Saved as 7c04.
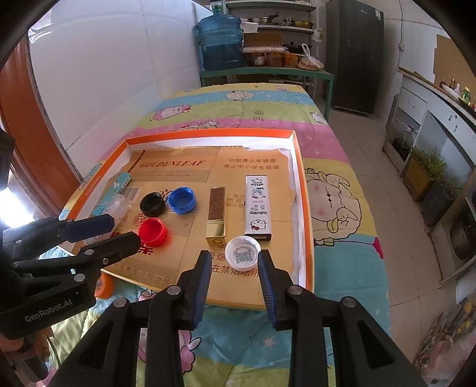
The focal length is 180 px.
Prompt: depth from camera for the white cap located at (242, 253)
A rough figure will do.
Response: The depth is 0.16 m.

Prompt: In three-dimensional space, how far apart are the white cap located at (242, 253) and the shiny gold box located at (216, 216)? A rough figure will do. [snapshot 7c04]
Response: About 0.04 m.

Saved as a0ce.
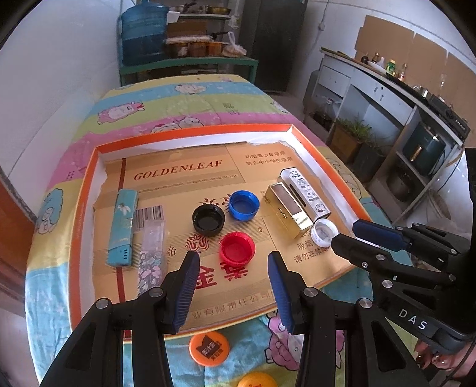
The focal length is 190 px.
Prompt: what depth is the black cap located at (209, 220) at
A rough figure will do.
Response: It's 0.18 m away.

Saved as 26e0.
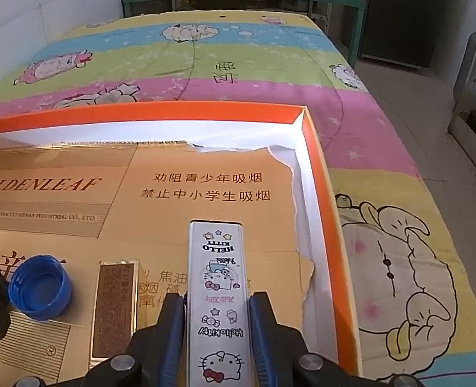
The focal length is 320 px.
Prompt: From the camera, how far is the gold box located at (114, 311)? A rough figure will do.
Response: The gold box located at (114, 311) sits about 0.11 m away.

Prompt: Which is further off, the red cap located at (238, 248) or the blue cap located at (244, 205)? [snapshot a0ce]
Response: the blue cap

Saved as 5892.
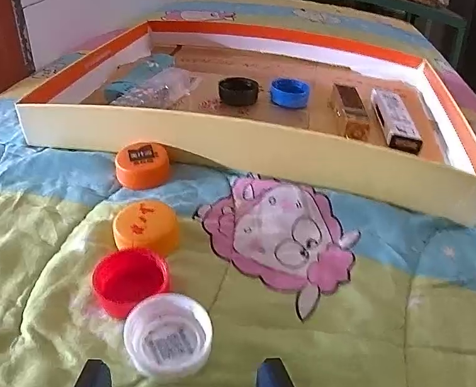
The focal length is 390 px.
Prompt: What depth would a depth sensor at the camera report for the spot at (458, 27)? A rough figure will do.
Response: That's 1.04 m.

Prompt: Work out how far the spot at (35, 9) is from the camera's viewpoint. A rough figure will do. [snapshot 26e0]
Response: Close to 0.44 m.

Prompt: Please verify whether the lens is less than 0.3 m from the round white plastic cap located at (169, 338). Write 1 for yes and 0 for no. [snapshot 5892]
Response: 1

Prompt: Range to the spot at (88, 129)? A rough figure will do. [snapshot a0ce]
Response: Close to 0.29 m.

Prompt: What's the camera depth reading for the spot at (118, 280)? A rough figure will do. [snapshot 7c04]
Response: Looks like 0.15 m.

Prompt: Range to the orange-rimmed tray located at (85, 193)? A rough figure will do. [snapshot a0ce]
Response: Approximately 0.16 m.

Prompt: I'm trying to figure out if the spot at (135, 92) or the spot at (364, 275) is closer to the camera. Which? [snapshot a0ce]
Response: That would be the spot at (364, 275).

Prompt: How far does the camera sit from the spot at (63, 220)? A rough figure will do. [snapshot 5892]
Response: 0.19 m, roughly.

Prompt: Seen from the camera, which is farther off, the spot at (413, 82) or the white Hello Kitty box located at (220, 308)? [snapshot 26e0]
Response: The spot at (413, 82) is farther.

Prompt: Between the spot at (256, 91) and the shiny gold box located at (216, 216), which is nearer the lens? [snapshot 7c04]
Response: The nearer one is the shiny gold box located at (216, 216).

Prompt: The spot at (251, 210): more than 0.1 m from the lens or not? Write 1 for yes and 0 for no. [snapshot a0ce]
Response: 1

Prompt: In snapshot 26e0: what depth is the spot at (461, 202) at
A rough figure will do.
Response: The camera is 0.95 m from the spot at (461, 202).

